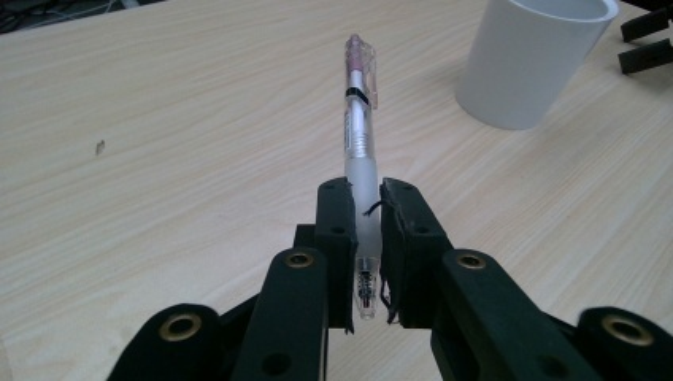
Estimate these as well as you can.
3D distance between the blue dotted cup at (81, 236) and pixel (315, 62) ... Blue dotted cup not visible
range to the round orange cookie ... Not in this picture
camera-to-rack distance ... No rack in view
